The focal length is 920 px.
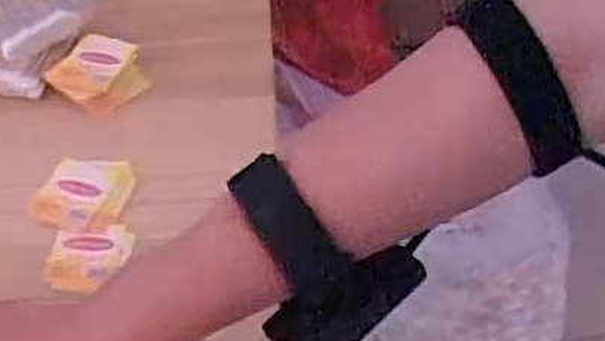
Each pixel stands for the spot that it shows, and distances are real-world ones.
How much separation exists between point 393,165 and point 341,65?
83.8cm

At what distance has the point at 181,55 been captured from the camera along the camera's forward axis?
0.629m

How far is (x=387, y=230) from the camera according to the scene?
366 millimetres

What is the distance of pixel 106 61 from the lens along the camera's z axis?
604 mm

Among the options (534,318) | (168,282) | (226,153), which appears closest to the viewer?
(168,282)

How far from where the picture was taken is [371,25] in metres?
1.185

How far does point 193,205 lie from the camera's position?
1.775 feet

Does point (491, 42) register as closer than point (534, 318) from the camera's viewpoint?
Yes

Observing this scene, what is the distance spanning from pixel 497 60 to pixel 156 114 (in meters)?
0.291

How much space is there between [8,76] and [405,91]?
33.6 cm

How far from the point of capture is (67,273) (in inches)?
20.08

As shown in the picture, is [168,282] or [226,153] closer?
[168,282]

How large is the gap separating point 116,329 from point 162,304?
1.9 centimetres

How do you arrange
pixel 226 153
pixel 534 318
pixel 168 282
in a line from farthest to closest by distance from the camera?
pixel 534 318 > pixel 226 153 > pixel 168 282

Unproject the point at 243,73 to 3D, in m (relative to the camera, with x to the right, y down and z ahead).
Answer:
(-0.040, -0.066, 0.620)

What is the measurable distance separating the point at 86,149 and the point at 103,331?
250mm

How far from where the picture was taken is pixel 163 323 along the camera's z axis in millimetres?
347

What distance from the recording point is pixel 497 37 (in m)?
0.350

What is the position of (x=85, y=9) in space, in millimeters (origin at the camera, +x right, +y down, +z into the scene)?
(-156, -115, 651)

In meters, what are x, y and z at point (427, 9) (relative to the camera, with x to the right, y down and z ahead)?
(0.161, -0.207, 1.188)

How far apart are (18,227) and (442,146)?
288mm

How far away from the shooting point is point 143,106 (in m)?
0.593

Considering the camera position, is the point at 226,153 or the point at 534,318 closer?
the point at 226,153
